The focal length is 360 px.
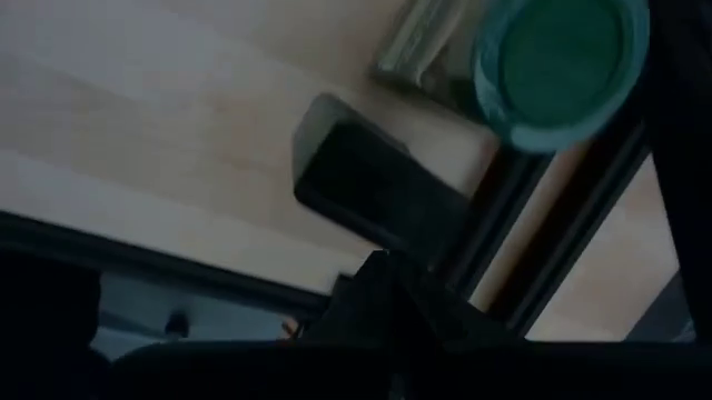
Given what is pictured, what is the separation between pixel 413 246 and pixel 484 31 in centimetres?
6.8

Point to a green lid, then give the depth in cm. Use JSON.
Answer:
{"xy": [559, 65], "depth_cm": 8.5}

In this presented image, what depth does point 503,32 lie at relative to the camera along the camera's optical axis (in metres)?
0.08

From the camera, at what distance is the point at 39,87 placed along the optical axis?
0.516 feet

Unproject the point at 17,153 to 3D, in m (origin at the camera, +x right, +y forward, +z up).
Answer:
(-0.158, 0.166, 0.022)

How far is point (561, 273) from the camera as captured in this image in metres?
0.22

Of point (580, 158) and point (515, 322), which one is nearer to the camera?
point (580, 158)

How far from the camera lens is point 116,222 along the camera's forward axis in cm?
18.6

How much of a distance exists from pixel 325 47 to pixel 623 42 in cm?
12.1

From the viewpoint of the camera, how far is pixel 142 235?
191mm

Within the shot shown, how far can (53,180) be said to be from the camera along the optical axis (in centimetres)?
17.3

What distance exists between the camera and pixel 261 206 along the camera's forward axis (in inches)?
7.68

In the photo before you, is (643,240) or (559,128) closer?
(559,128)

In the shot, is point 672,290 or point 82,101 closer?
point 82,101

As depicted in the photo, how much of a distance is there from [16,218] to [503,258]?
0.27 meters

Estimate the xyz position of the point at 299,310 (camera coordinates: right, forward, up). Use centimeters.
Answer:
(-3.6, 22.4, -6.8)

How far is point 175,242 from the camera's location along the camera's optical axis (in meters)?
0.20

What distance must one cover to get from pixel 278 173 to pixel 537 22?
0.14m
